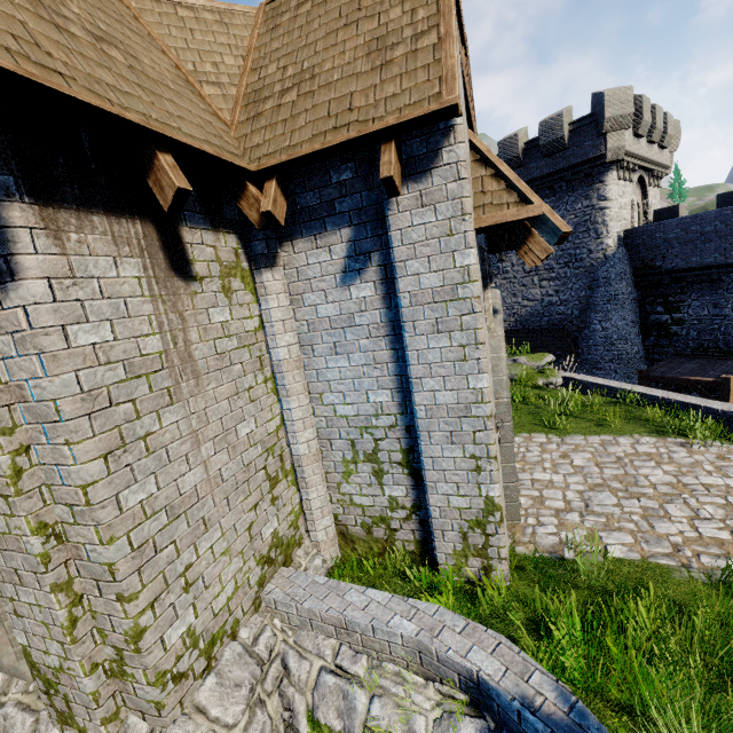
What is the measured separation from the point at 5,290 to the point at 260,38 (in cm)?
544

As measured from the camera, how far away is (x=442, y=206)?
13.8ft

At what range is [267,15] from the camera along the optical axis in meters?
5.80

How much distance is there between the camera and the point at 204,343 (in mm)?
4297

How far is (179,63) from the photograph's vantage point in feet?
16.7

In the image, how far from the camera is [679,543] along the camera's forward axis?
5.33 meters

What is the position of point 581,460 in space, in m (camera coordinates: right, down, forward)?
(4.65, 2.04, 7.93)

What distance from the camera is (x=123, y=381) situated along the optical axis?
11.0ft

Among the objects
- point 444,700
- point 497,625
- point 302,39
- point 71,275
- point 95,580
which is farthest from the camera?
point 302,39

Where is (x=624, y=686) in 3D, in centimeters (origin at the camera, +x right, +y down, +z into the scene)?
(258, 320, 367)

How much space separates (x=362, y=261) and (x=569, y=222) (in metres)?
21.5

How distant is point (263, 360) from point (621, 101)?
74.9 ft

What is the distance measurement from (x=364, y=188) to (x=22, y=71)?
320 cm

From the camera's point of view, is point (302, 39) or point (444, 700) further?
point (302, 39)

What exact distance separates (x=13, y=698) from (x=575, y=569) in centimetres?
712

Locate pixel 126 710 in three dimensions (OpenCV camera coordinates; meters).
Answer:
(-2.40, 3.44, 3.67)

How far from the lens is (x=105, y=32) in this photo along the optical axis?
3957 millimetres

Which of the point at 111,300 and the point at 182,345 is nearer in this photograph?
the point at 111,300

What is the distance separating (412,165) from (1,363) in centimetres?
437

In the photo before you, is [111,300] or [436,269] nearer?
[111,300]

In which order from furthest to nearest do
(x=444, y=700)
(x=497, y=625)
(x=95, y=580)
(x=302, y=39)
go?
1. (x=302, y=39)
2. (x=497, y=625)
3. (x=444, y=700)
4. (x=95, y=580)

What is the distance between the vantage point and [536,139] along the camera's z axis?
836 inches

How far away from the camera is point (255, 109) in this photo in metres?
5.01
